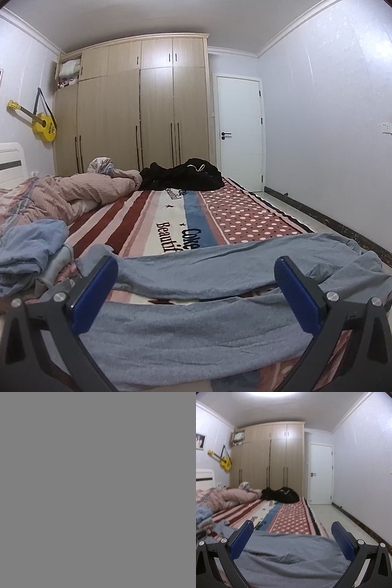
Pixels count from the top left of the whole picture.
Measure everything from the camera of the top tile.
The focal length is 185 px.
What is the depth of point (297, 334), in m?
0.209
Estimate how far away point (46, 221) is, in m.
0.335
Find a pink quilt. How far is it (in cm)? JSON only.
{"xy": [76, 193], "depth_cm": 81.7}
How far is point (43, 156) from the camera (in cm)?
167.7
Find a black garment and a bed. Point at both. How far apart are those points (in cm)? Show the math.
Black garment: at (182, 178), depth ≈ 120.7 cm
Bed: at (228, 217), depth ≈ 71.5 cm
Gap across the image ≈ 30.8 cm
Depth gap = 120.7 - 71.5 = 49.2 cm
Total distance = √(gap across the image² + depth gap²) = √(30.8² + 49.2²) = 58.0 cm
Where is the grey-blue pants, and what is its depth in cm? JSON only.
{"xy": [198, 325], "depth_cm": 24.7}
